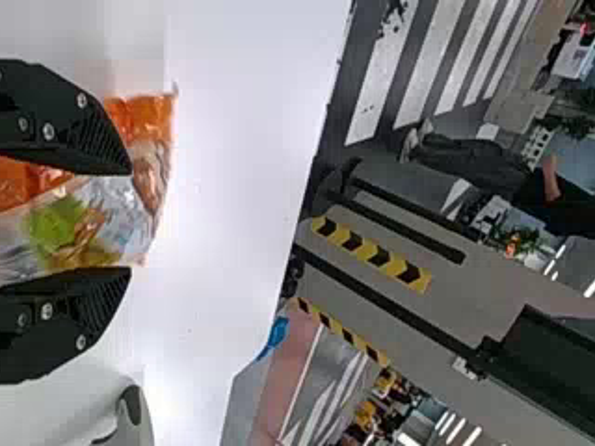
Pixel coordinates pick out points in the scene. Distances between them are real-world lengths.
Query: Tell me how far it is between the spot at pixel (484, 264) and the spot at pixel (99, 75). A rough figure will do.
Result: approx. 276 cm
Query: Distance of the spot at pixel (231, 132) from the lens? A rough figure will do.
Result: approx. 40 cm
Query: Give the depth of the spot at pixel (389, 264) relative to the camera. A rough figure will do.
Result: approx. 238 cm
Query: i need the depth for the spot at pixel (99, 75)
A rough figure will do.
Result: approx. 26 cm
Query: Give the depth of the spot at pixel (484, 264) relative to the camera. A rough figure will do.
Result: approx. 266 cm
Query: Can you tell how far the spot at pixel (471, 201) is from the camera? A rough figure will do.
Result: approx. 964 cm
